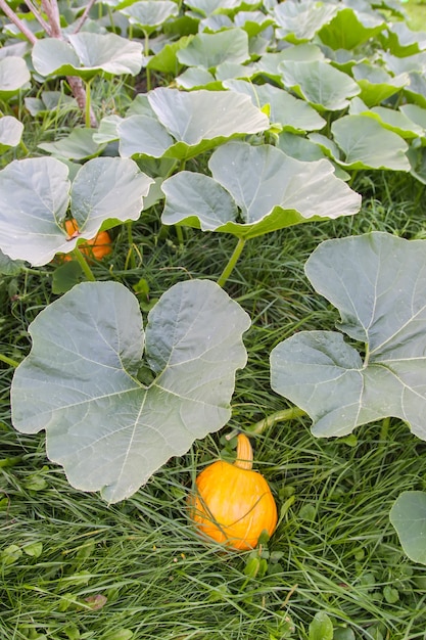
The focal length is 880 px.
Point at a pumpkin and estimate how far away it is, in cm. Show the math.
Position in the image: (233, 501)
Endpoints: (235, 548), (238, 435)
Size in the image = sqrt((238 - 235)**2 + (548 - 435)**2) = 113 px
Physical size ~ 17.8 cm
Depth = focal length * physical size / size in the image = 880 * 17.8 / 113 = 138.6 cm
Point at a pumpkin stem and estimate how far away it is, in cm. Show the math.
Position in the image: (244, 453)
Endpoints: (242, 433), (246, 470)
Size in the image = sqrt((246 - 242)**2 + (470 - 433)**2) = 37 px
Physical size ~ 6.0 cm
Depth = focal length * physical size / size in the image = 880 * 6.0 / 37 = 142.7 cm
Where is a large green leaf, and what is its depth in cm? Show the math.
Position in the image: (111, 389)
Endpoints: (24, 431), (244, 313)
Size in the image = sqrt((244 - 24)**2 + (431 - 313)**2) = 250 px
Physical size ~ 37.5 cm
Depth = focal length * physical size / size in the image = 880 * 37.5 / 250 = 132.0 cm
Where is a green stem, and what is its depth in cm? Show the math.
Position in the image: (270, 421)
Endpoints: (226, 438), (302, 409)
Size in the image = sqrt((302 - 226)**2 + (438 - 409)**2) = 81 px
Physical size ~ 13.6 cm
Depth = focal length * physical size / size in the image = 880 * 13.6 / 81 = 147.8 cm
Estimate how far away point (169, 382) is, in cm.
132.7
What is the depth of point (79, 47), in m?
1.76
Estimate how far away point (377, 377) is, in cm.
131.9
